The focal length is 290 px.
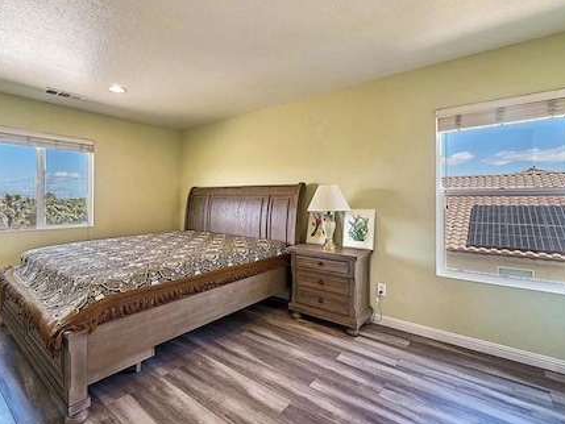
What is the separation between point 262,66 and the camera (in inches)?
103

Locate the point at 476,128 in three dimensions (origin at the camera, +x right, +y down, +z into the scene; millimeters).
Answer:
(1584, -709, 2657)

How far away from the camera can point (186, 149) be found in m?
4.76

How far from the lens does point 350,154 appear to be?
10.6 ft

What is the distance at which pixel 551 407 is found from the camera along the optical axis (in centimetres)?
199

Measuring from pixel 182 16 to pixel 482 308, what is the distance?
3.17 metres

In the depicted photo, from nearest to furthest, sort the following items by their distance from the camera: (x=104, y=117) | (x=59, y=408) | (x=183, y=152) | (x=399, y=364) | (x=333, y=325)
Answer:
(x=59, y=408) → (x=399, y=364) → (x=333, y=325) → (x=104, y=117) → (x=183, y=152)

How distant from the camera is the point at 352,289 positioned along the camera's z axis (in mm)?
2782

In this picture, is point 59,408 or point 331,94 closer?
point 59,408

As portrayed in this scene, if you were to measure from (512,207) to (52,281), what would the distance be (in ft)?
11.8

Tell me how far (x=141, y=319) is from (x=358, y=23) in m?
2.54

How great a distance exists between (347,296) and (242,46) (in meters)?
2.34

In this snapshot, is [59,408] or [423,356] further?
[423,356]

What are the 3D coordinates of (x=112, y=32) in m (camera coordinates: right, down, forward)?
(-1.22, -1.28, 1.89)

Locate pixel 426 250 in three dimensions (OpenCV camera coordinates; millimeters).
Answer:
(1259, 345, 2838)

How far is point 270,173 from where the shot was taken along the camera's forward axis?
3.85 m

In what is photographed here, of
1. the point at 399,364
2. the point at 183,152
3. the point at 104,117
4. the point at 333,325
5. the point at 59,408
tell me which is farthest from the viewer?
the point at 183,152

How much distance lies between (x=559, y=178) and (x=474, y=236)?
673 mm

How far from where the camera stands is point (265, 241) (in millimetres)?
3384

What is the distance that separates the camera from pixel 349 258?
9.14 feet

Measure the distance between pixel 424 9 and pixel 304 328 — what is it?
270 cm

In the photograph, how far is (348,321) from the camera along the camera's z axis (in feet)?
9.18
